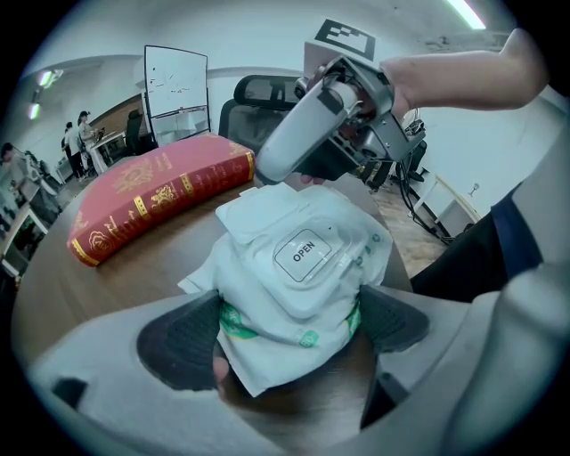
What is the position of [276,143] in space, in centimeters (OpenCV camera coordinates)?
(-1.0, -6.4, 9.6)

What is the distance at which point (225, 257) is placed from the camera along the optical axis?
93 millimetres

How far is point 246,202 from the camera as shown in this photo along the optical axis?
0.14 meters

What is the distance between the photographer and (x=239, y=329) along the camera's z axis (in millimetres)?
72

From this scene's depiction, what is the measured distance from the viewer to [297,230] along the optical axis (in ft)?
0.37

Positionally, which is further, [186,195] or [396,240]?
[396,240]

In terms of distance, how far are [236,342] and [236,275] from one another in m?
0.04

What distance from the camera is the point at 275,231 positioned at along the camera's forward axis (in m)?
0.11

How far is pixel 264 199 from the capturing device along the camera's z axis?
0.14 meters

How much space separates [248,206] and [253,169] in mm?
103

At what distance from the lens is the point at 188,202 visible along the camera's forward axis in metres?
0.15

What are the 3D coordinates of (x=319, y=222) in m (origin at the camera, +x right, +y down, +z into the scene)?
(0.027, -0.003, 0.121)

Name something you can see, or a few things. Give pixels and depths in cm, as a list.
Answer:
- OPEN label (303, 252): 9.8 cm

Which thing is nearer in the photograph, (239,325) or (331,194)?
(239,325)

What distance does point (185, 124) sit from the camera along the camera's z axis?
1.53m

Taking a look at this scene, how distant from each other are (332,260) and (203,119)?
302.9 centimetres

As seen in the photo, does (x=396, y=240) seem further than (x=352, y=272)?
Yes

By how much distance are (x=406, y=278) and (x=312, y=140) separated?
0.20 meters
